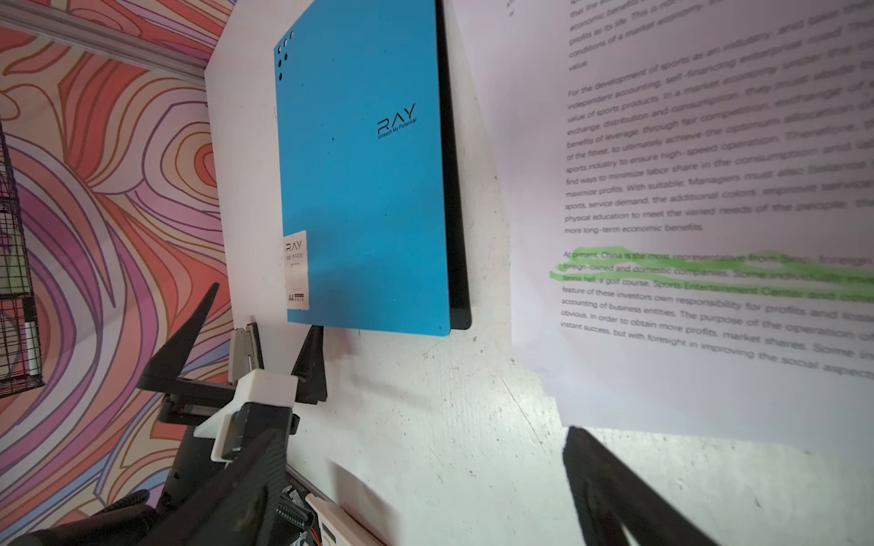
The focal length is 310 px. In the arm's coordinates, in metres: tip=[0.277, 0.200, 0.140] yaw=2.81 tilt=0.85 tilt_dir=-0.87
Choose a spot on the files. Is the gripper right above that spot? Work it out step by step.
Files: at (709, 189)
Going straight down, the gripper lands at: (561, 349)
Gap right in the image ~ 0.061 m
Gap up in the image ~ 0.081 m
Image right, in the arm's axes = (cos(yaw), sin(yaw)) = (cos(2.81), sin(2.81)) = (-0.946, 0.326)
Image up, in the arm's axes = (-sin(yaw), cos(yaw)) = (-0.326, -0.946)
Move = gap right * image right + gap up * image up = 0.061 * (-0.946, 0.326) + 0.081 * (-0.326, -0.946) = (-0.084, -0.057) m
New position = tip + move = (0.277, 0.200) + (-0.084, -0.057) = (0.193, 0.143) m
Distance to move = sqrt((-0.084)**2 + (-0.057)**2) = 0.102 m
Lined up (within 0.02 m)? 0.102 >= 0.02, so no
